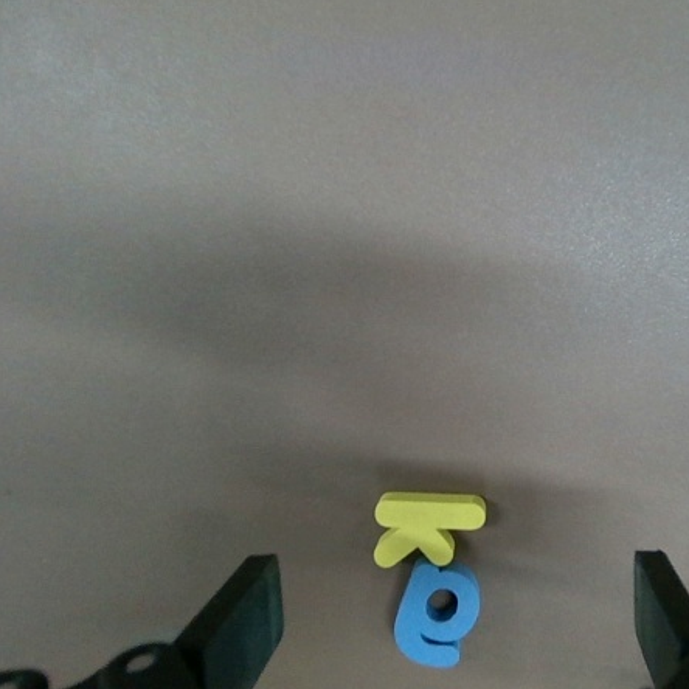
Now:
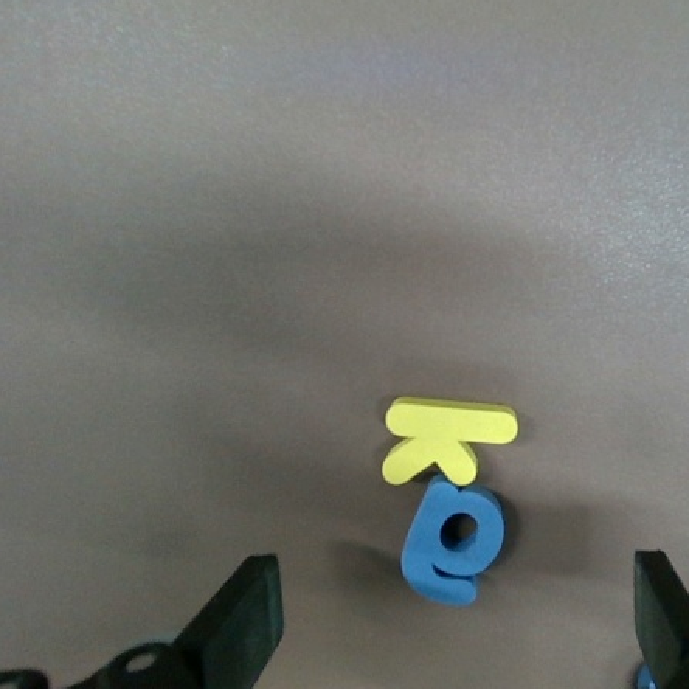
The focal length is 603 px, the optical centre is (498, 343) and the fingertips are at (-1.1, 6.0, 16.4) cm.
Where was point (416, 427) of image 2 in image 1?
[400, 519]
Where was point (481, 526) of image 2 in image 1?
[461, 600]
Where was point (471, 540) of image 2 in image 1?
[452, 611]
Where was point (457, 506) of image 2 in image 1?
[439, 583]
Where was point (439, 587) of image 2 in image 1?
[428, 653]
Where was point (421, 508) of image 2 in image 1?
[408, 587]
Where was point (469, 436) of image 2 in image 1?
[445, 525]
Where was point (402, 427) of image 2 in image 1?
[388, 519]
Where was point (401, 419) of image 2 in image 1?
[387, 513]
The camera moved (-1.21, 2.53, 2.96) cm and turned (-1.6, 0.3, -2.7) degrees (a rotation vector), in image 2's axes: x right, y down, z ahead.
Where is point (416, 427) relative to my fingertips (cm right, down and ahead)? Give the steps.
Match in image 1: (400, 519)
Lens distortion: small
Corrected for the turn = (400, 519) rotated by (1.6, -0.3, 2.7) degrees = (390, 496)
Disparity in y = 496 − 427 = 69 px
Pixels from centre = 496 − 343 = 153 px
Depth = (focal length × move down − pixels from centre × move ahead) / disparity = (603 × 2.53 − 153 × 2.96) / 69 = (1525.59 − 452.88) / 69 = 1072.71 / 69 = 15.5 cm
Right of the camera = (x − centre x) × depth / focal length = (416 − 498) × 15.5 / 603 = -2.1 cm
Down from the camera = (y − centre y) × depth / focal length = (427 − 343) × 15.5 / 603 = 2.2 cm
From the fingertips = (right, down, depth) − fingertips = (-2.1, 2.2, 15.5) − (-1.1, 6.0, 16.4) = (-1.0, -3.8, -0.9) cm
Between the fingers? no
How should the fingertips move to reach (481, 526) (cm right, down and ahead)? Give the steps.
Match in image 1: (461, 600)
Lens distortion: small
Corrected for the turn = (461, 600) rotated by (1.6, -0.3, 2.7) degrees = (447, 578)
Disparity in y = 578 − 526 = 52 px
Pixels from centre = 578 − 343 = 235 px
Depth = (focal length × move down − pixels from centre × move ahead) / disparity = (603 × 2.53 − 235 × 2.96) / 52 = (1525.59 − 695.6) / 52 = 829.99 / 52 = 16.0 cm
Right of the camera = (x − centre x) × depth / focal length = (481 − 498) × 16.0 / 603 = -0.5 cm
Down from the camera = (y − centre y) × depth / focal length = (526 − 343) × 16.0 / 603 = 4.9 cm
From the fingertips = (right, down, depth) − fingertips = (-0.5, 4.9, 16.0) − (-1.1, 6.0, 16.4) = (0.6, -1.1, -0.4) cm
Between the fingers? maybe
